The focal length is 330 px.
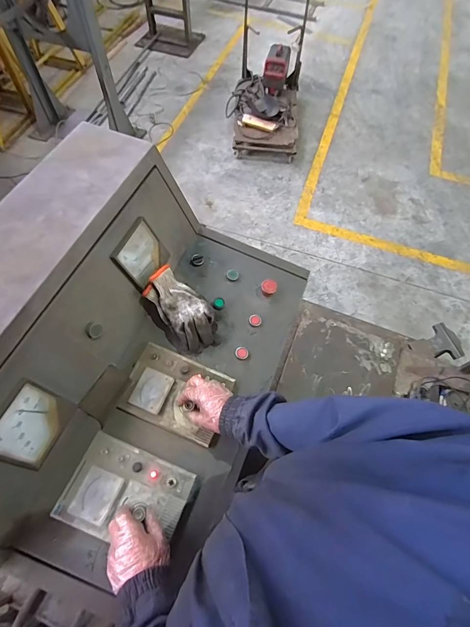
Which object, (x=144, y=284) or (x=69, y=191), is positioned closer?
(x=69, y=191)

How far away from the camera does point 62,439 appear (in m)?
0.589

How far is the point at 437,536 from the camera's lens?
19.5 cm

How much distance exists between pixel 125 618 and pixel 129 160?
76.8 cm

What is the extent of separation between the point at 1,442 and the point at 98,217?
401mm

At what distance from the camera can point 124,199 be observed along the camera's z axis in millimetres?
670

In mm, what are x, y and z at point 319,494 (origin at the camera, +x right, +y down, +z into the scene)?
(78, 167, 307)

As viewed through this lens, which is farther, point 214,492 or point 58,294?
point 214,492

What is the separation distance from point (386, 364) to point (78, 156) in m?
1.481

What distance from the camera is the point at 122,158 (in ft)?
2.288

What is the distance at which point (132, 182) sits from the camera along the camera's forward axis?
0.686 m

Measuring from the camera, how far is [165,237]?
79.1cm

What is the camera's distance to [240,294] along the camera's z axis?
33.34 inches

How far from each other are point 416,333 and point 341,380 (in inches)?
40.95

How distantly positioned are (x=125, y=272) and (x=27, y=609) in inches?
47.67

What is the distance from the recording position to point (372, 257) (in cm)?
266.8

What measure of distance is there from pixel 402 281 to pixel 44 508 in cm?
260.2

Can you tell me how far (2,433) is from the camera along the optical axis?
0.496m

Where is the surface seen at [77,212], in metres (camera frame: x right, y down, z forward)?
(-0.292, -0.187, 0.619)

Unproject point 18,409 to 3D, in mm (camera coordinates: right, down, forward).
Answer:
(-334, 147, 513)

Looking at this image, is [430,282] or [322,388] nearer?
[322,388]

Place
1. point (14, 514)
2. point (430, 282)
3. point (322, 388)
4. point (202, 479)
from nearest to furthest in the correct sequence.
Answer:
1. point (14, 514)
2. point (202, 479)
3. point (322, 388)
4. point (430, 282)

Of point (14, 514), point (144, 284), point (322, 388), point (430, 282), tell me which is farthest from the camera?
point (430, 282)
